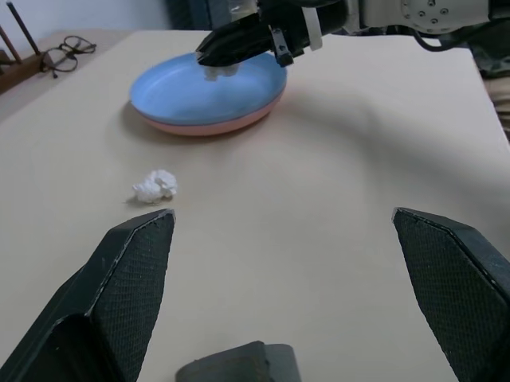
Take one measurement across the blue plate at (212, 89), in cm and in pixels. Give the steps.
Real span ≈ 18.7 cm
Edge pixels: (131, 89), (282, 89)
Apparent span = 282 - 131 = 151 px
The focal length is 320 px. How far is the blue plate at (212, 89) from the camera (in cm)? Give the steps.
Distance = focal length · real span / apparent span = 320 · 18.7 / 151 = 39.6 cm
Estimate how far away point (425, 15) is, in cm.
26.0
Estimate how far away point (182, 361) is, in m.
0.18
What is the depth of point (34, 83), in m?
0.51
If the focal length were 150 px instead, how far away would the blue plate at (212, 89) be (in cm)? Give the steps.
Distance = focal length · real span / apparent span = 150 · 18.7 / 151 = 18.6 cm
